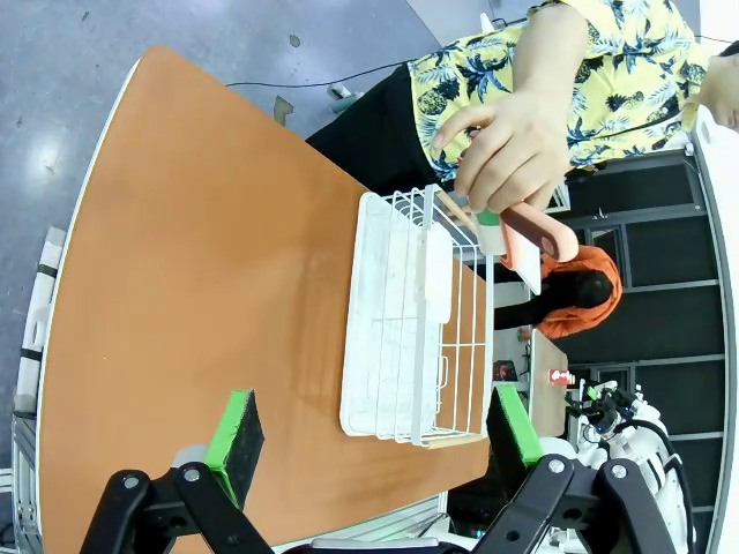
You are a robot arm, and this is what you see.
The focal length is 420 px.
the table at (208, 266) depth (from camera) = 46 centimetres.
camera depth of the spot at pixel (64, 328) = 31 centimetres.
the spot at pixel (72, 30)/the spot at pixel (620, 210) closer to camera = The spot at pixel (72, 30).
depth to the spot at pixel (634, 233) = 442 centimetres.
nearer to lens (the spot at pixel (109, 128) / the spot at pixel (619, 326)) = The spot at pixel (109, 128).
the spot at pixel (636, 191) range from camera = 443 centimetres.
